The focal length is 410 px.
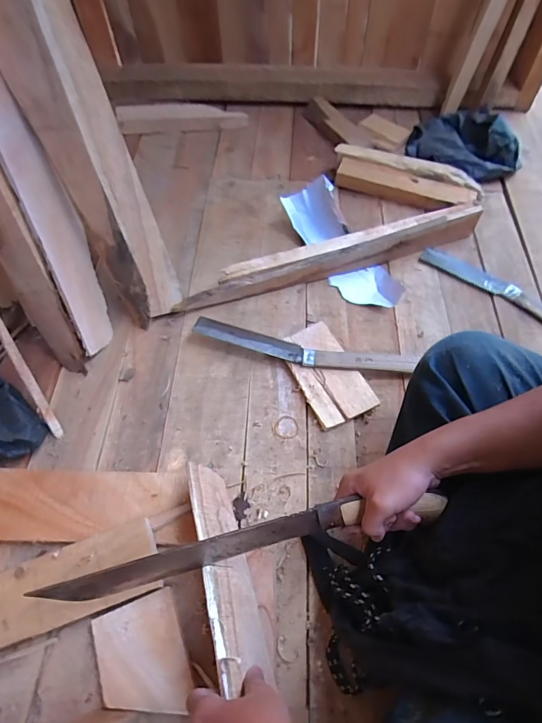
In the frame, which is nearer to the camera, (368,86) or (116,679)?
(116,679)

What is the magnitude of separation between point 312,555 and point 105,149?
0.644m

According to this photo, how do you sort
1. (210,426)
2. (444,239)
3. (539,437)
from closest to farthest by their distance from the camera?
(539,437) < (210,426) < (444,239)

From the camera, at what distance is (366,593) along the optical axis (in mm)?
407

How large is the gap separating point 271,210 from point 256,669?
0.815 metres

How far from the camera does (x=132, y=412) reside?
0.644 metres

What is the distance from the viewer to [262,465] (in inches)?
22.70

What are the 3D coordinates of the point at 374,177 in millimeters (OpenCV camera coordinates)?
(228, -379, 921)

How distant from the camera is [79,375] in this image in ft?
2.219

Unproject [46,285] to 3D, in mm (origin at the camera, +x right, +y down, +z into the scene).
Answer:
(-314, -97, 621)

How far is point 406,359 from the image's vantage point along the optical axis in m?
0.651

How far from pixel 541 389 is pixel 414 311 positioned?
0.389m

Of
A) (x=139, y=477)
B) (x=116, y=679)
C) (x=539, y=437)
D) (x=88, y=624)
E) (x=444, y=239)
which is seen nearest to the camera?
(x=539, y=437)

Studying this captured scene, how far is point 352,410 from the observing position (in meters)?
0.613

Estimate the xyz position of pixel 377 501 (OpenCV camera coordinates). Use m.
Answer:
(0.100, 0.133, 0.359)

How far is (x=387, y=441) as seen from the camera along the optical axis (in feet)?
1.948

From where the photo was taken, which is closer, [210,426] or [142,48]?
[210,426]

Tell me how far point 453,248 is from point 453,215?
0.202 ft

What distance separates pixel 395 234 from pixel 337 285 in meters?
0.144

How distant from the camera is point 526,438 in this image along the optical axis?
34.8cm

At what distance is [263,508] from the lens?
539mm

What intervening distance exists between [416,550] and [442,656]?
0.347 feet

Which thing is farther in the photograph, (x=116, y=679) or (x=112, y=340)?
(x=112, y=340)
